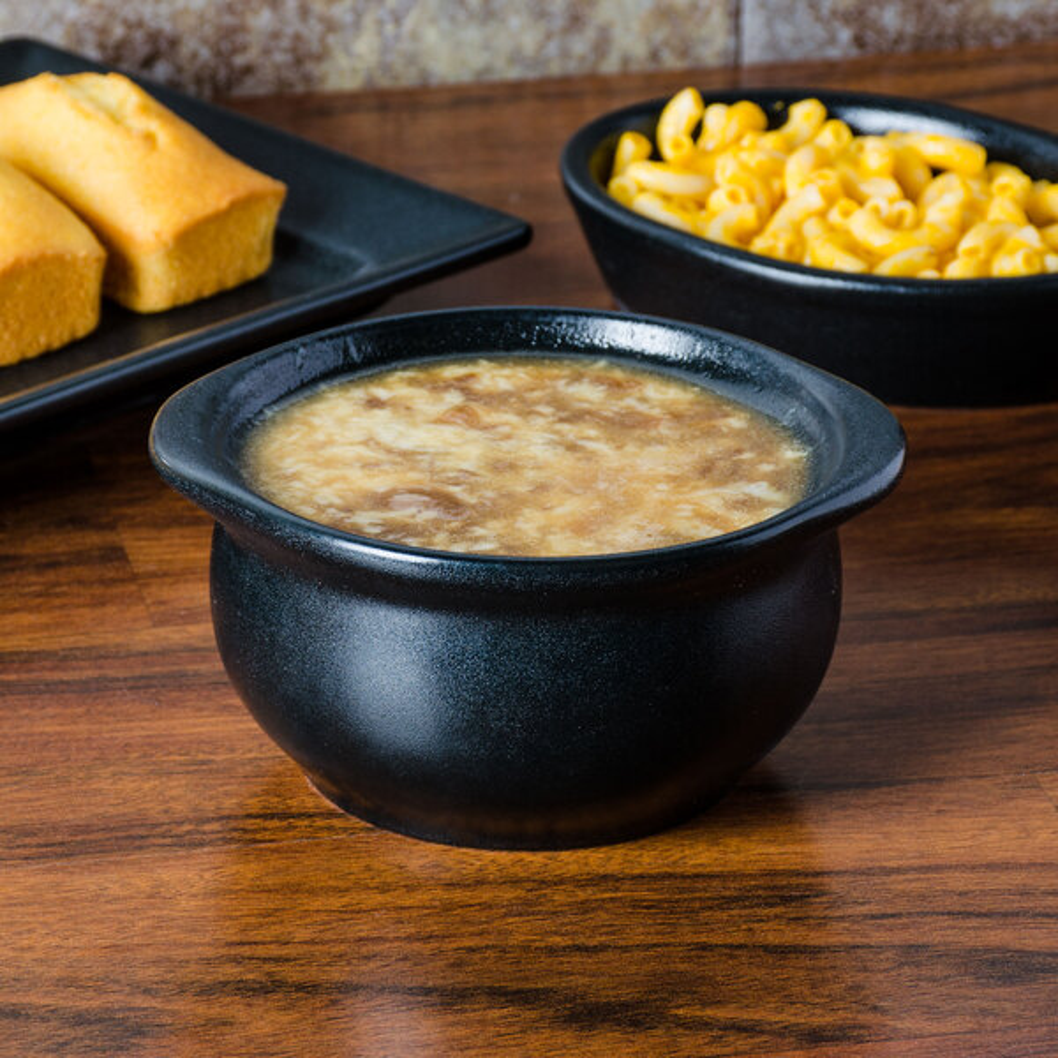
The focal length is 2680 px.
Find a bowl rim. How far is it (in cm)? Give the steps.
Pixel: (249, 512)
Endpoints: (154, 454), (905, 454)
Apparent span = 905 - 154 = 751 px
True span ≈ 13.0 cm
Distance from the camera = focal length · true span / apparent span = 2680 · 13.0 / 751 = 46.4 cm
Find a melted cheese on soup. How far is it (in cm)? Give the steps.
Pixel: (526, 459)
Endpoints: (245, 454), (806, 464)
Apparent span = √((806 - 245)² + (464 - 454)²) = 561 px
True span ≈ 10.5 cm
Distance from the camera = focal length · true span / apparent span = 2680 · 10.5 / 561 = 50.2 cm
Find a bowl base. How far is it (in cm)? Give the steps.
Pixel: (514, 840)
Endpoints: (305, 780), (722, 797)
Apparent span = √((722 - 305)² + (797 - 780)²) = 417 px
True span ≈ 7.6 cm
Distance from the camera = focal length · true span / apparent span = 2680 · 7.6 / 417 = 48.8 cm
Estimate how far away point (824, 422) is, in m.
0.502
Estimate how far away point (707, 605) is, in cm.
46.0
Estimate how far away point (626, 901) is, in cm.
48.0
